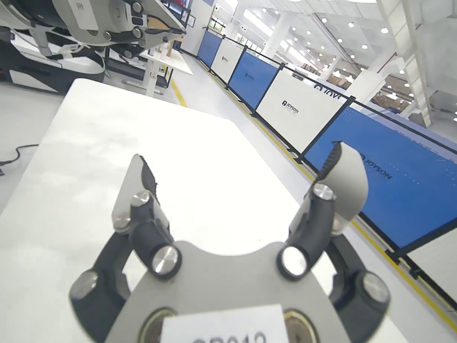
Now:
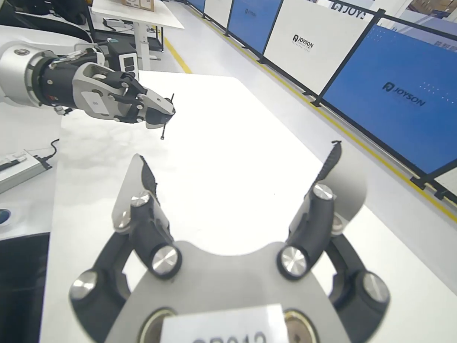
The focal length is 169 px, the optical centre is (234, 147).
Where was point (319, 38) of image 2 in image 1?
[304, 107]
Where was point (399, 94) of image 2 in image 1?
[370, 165]
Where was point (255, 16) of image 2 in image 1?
[253, 80]
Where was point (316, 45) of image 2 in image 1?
[300, 112]
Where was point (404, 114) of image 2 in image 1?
[375, 184]
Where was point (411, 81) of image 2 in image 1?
[379, 156]
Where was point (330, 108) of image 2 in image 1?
[311, 167]
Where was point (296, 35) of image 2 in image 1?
[285, 101]
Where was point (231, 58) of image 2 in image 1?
[227, 107]
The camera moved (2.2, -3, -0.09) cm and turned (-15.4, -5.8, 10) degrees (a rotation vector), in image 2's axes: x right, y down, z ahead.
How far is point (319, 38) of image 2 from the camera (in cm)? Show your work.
Same point in image 1: (304, 107)
Lens distortion: small
Corrected for the turn = (304, 107) rotated by (15.4, 5.8, -10) degrees = (321, 35)
Disparity in y = 35 - 38 = -3 px, too small to triangulate
Estimated depth: about 222.4 cm
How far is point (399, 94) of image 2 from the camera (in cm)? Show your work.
Same point in image 1: (370, 165)
Lens distortion: small
Corrected for the turn = (370, 165) rotated by (15.4, 5.8, -10) degrees = (402, 90)
Disparity in y = 90 - 94 = -4 px, too small to triangulate
Estimated depth: about 173.8 cm
